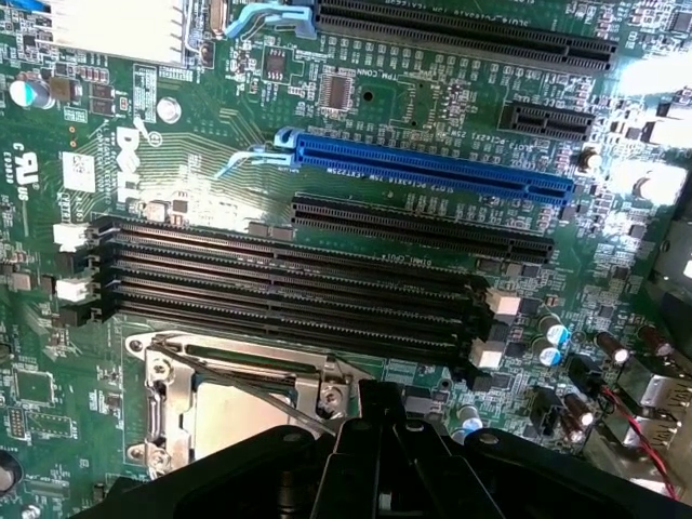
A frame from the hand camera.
**Question:** Determine whether the surface at [507, 69] is positioned at a distance of less than 5 centimetres from the camera. Answer yes or no.
**Answer:** No.

**Question:** distance from camera to the surface at [255, 167] in centimeters? Tell me briefly.
**Answer:** Estimated at 14.7 centimetres.

**Question:** What's the z-distance of the surface at [646, 48] from the camera in centimeters? Tell me briefly.
**Answer:** 13.1 centimetres from the camera.

**Question:** Please tell me whether the surface at [241, 460] or the surface at [305, 262] is farther from the camera. Tell me briefly.
**Answer:** the surface at [305, 262]

**Question:** Is the surface at [416, 234] in excess of 20 centimetres from the lens? Answer yes or no.
**Answer:** No.

